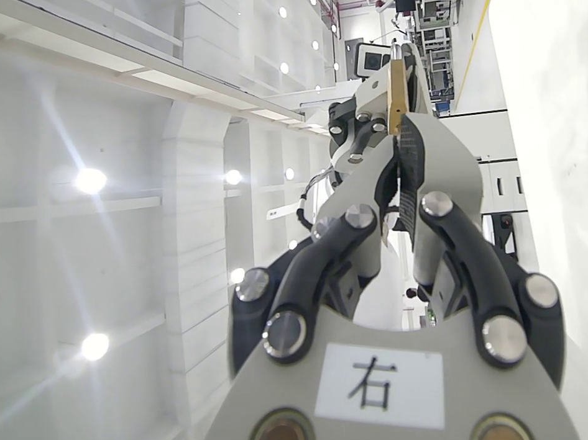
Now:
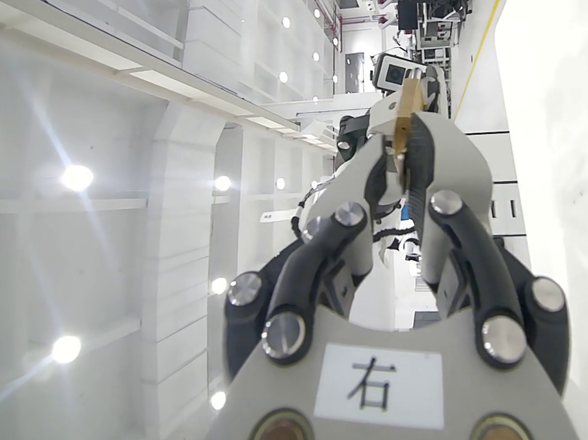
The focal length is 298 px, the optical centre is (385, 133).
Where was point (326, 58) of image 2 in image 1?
[326, 45]
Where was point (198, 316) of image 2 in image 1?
[219, 306]
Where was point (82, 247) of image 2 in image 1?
[102, 247]
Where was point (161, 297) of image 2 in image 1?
[182, 290]
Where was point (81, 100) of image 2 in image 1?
[86, 105]
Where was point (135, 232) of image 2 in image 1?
[151, 229]
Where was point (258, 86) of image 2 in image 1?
[259, 79]
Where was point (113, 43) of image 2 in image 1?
[113, 45]
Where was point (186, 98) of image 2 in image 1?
[189, 96]
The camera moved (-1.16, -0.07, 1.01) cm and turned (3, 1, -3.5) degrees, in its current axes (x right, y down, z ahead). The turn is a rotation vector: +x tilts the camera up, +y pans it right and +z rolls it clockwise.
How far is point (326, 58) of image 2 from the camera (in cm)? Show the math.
In image 1: (326, 45)
Lens distortion: small
With the camera's turn undone = (326, 45) rotated by (-3, -1, 3.5) degrees = (326, 58)
Shift in x = 326 − 326 = 0 px, too small to triangulate
Depth by eye ≈ 674.1 cm
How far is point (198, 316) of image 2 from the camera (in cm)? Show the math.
In image 1: (219, 306)
Lens distortion: too large to triangulate
Depth by eye ≈ 340.8 cm
